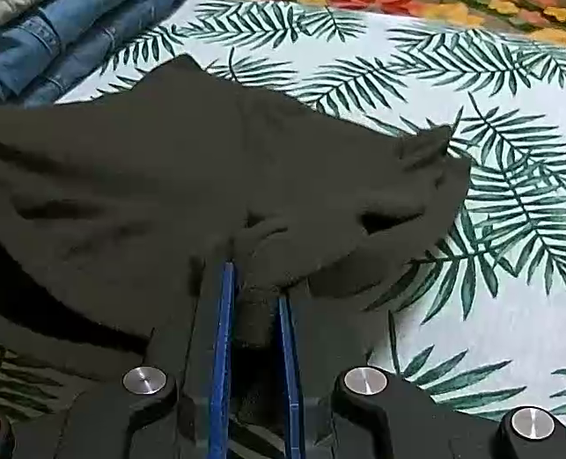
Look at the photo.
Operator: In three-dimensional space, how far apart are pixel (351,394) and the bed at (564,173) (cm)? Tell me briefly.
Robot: Around 28.9 cm, point to point.
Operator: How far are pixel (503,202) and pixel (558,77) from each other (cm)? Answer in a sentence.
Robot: The distance is about 16.9 cm.
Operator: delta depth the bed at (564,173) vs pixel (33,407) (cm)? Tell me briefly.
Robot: Approximately 9.2 cm.
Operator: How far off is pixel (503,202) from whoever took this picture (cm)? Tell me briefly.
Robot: 29.6 cm, roughly.
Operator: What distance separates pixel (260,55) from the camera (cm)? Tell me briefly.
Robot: Somewhere near 43.2 cm.
